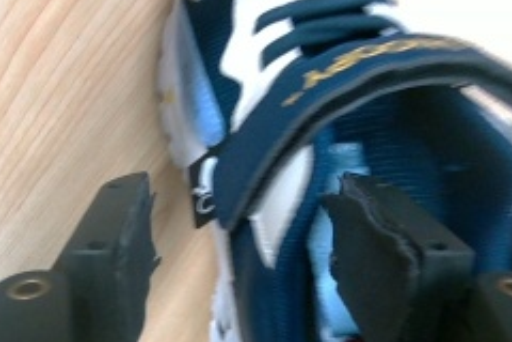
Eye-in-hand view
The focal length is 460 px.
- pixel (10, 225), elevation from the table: 0.0 centimetres
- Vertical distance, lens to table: 19.0 centimetres
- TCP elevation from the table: 8.4 centimetres
